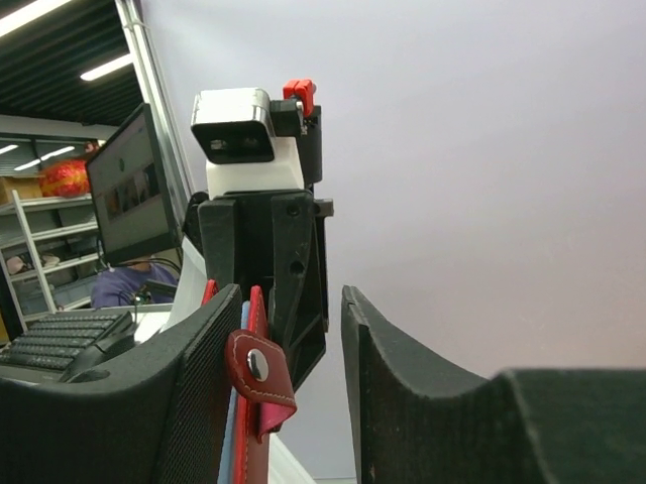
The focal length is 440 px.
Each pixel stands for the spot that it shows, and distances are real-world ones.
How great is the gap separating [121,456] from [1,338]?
5.067 metres

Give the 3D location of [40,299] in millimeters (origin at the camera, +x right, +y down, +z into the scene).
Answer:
(-2686, 552, 4021)

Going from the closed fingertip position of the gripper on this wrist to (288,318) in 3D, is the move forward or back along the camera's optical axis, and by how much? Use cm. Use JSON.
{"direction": "forward", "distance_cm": 7.6}

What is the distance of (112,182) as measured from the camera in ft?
2.366

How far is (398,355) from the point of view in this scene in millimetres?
88

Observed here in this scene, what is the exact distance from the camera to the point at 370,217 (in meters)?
0.682

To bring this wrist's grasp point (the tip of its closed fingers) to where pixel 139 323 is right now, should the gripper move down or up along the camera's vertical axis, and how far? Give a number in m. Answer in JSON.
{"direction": "down", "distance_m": 0.105}

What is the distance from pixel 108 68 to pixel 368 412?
4.485 m

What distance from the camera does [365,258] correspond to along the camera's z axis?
69.5cm

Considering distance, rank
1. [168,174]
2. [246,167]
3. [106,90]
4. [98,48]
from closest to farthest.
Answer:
[246,167] < [168,174] < [98,48] < [106,90]

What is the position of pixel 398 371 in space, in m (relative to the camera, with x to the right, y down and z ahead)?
(0.013, 0.023, 0.077)

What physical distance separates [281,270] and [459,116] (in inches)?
19.09

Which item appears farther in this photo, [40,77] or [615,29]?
[40,77]

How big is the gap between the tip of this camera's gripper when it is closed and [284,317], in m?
0.080

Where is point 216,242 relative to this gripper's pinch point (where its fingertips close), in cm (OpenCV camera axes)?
(-4.9, -1.8, 9.4)

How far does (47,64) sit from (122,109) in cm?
115.3

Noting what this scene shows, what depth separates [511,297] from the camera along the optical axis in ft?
2.114

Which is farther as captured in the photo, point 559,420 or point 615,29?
point 615,29

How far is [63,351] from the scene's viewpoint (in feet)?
2.071

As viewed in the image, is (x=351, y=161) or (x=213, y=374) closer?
(x=213, y=374)

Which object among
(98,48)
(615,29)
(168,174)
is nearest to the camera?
(615,29)

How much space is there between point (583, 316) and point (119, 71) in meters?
4.365

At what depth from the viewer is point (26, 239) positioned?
3839 mm

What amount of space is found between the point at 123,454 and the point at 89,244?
5.113 meters

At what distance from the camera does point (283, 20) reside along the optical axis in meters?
0.671

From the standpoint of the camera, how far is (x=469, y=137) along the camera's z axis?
62.4cm

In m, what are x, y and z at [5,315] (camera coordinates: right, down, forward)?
(-2.940, 0.677, 3.895)
